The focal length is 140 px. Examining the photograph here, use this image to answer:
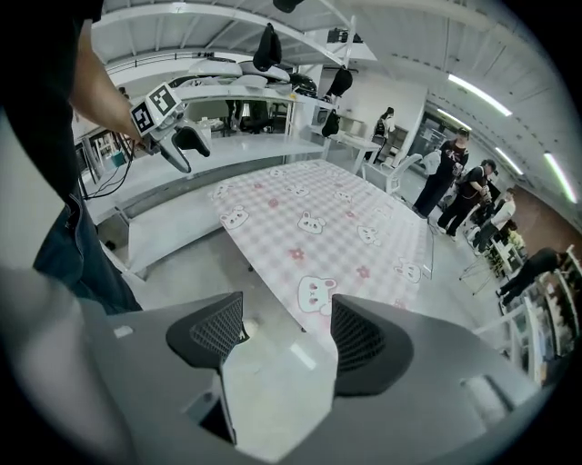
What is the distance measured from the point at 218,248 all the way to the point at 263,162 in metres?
1.19

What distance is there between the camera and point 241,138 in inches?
43.42

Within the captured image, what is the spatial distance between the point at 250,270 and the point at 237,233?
687 mm

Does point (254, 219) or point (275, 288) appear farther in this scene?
point (254, 219)

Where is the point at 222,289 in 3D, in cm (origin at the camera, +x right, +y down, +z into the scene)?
(-45.1, 40.8, 82.5)

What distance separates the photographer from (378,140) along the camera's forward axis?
111.23 inches

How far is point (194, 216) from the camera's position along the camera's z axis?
0.96 metres

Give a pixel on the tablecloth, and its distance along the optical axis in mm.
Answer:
[319,226], 397 mm

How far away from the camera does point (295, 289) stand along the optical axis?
26.1cm

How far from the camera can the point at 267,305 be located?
0.80 metres

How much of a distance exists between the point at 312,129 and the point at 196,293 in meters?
1.99

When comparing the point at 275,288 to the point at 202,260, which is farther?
the point at 202,260

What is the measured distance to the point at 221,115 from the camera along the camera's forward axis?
1.01 meters

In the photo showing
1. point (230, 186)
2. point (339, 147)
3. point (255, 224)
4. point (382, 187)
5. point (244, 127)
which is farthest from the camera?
point (339, 147)

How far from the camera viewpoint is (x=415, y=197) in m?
2.33

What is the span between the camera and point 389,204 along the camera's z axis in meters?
0.55

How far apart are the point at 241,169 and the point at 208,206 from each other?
2.172ft

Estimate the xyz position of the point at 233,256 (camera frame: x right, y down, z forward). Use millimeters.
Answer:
(-432, 215, 998)
